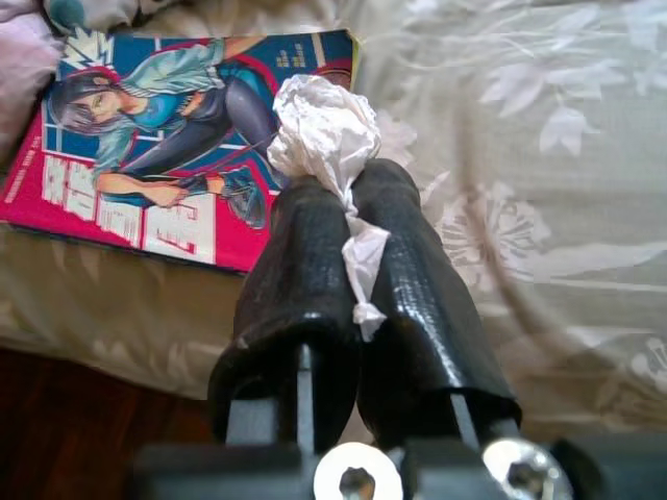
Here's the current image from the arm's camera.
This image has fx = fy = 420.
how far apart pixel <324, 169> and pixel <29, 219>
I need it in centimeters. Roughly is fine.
25 cm
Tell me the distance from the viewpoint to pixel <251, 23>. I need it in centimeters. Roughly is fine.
30 cm
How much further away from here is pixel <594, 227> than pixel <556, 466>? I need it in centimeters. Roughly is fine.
15 cm
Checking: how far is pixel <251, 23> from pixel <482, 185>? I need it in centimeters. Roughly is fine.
20 cm
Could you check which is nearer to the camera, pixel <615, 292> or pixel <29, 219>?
pixel <615, 292>
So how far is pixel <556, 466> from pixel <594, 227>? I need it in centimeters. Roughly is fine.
19 cm
